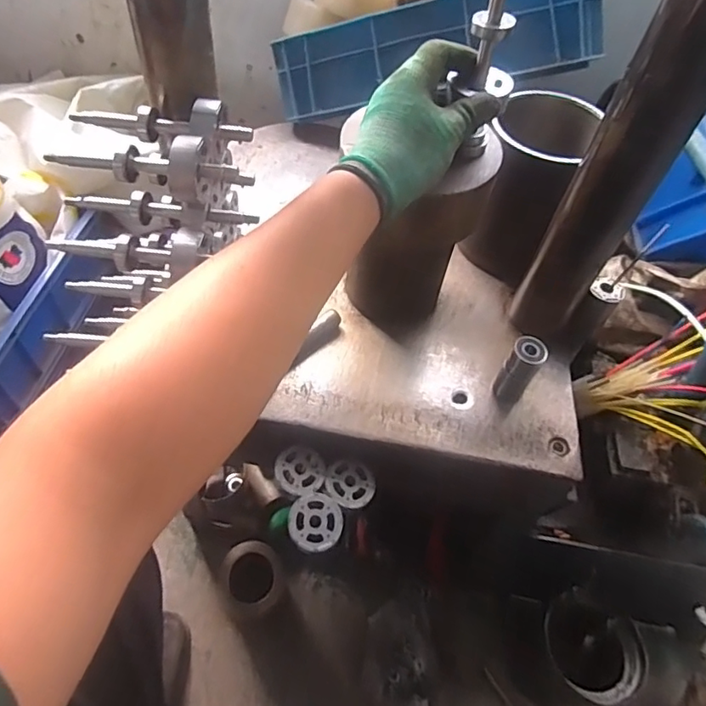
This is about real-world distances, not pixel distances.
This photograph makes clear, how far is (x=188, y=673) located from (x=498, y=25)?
2.923 ft

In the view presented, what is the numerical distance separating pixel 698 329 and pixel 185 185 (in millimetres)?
591

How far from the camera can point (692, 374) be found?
2.135 ft

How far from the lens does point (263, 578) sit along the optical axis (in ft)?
2.582

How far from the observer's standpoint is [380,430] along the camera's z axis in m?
0.574

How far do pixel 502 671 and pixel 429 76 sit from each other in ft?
2.675

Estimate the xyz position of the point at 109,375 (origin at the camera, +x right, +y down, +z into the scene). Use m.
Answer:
(-0.117, 0.009, 0.254)

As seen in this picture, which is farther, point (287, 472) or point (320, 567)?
point (320, 567)

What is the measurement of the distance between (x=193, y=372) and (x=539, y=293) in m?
0.449

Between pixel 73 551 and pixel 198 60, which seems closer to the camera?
pixel 73 551

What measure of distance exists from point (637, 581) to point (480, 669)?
31.3 cm

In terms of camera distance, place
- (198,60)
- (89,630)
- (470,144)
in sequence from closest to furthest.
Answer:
1. (89,630)
2. (198,60)
3. (470,144)

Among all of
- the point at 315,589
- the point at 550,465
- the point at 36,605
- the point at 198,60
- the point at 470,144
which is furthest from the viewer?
the point at 315,589

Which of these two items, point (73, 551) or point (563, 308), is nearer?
point (73, 551)

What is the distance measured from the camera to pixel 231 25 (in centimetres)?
95.1

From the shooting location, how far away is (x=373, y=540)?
932mm

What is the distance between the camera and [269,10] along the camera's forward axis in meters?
0.928

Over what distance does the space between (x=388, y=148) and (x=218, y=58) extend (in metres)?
0.824

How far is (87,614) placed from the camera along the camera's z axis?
24.8cm

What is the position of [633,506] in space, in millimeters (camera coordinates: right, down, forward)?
(322, 169, 701)

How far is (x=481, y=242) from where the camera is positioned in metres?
0.689

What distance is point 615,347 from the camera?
0.779 m

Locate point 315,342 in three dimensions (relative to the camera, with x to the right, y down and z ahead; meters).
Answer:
(-0.044, -0.017, 0.610)
